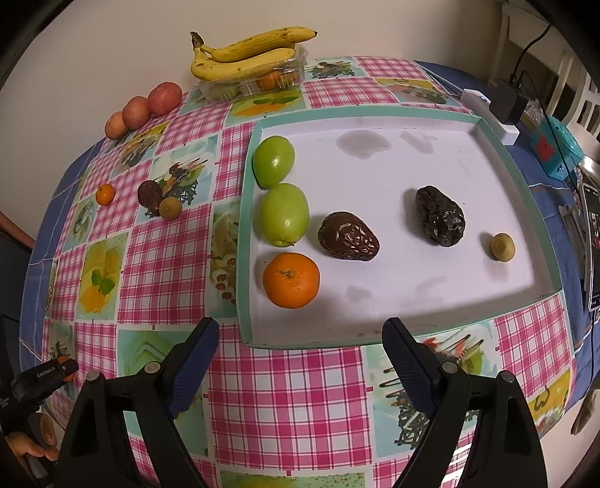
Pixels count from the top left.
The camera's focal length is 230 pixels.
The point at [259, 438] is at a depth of 13.1 cm.
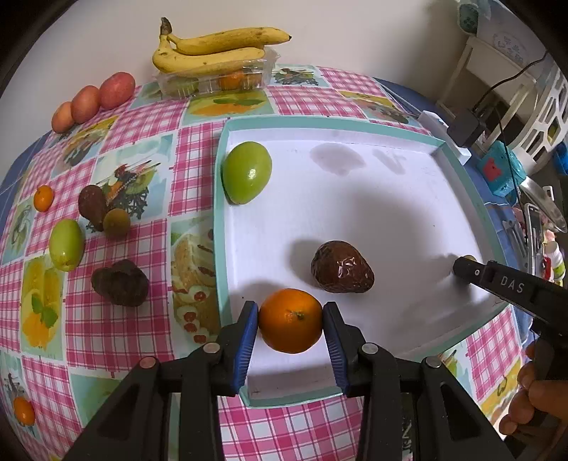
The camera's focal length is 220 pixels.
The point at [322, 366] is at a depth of 13.0 cm.
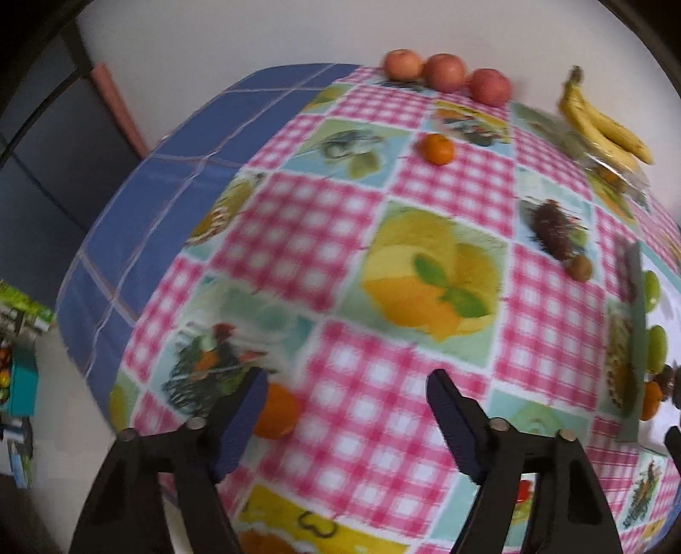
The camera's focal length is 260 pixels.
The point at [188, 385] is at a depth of 16.8 cm.
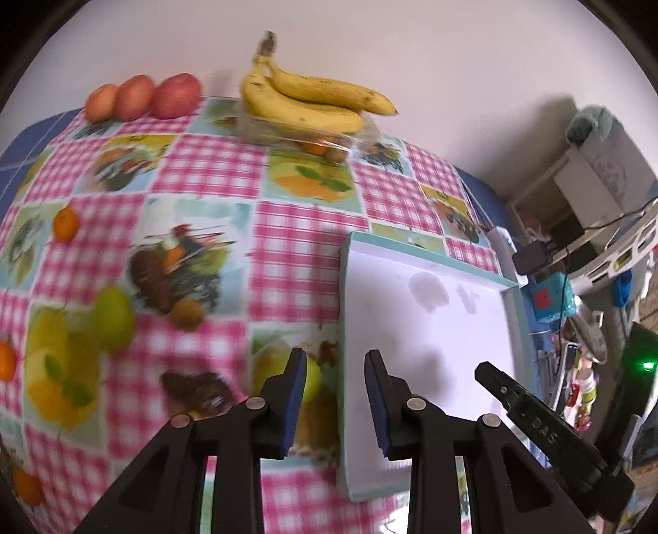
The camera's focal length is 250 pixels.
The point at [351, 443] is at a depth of 17.8 cm.
